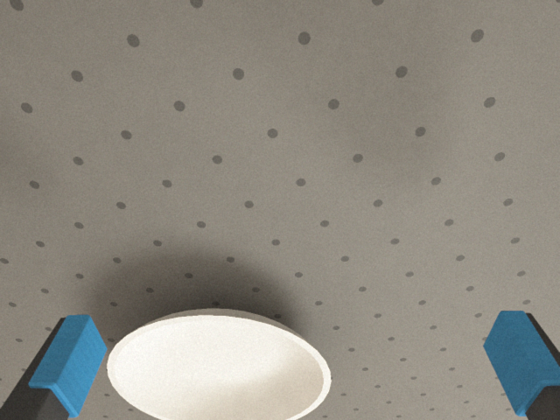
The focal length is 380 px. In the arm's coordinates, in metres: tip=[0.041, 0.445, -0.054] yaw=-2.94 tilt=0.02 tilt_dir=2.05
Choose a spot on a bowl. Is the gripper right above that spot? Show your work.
Bowl: at (219, 367)
Spot straight below the gripper: (290, 241)
Gap right in the image ≈ -0.035 m
Gap up in the image ≈ -0.076 m
Image right, in the arm's axes = (cos(yaw), sin(yaw)) = (cos(-2.94), sin(-2.94)) = (-0.980, -0.200)
Image up, in the arm's axes = (-sin(yaw), cos(yaw)) = (0.200, -0.980)
Move = gap right × image right + gap up × image up = -0.035 × (-0.980, -0.200) + (-0.076) × (0.200, -0.980) = (0.019, 0.081) m
Goal = tip + move = (0.041, 0.445) + (0.019, 0.081) = (0.060, 0.526) m
Distance to move = √(0.019² + 0.081²) = 0.083 m
Lined up (within 0.02 m)? 0.083 ≥ 0.02, so no
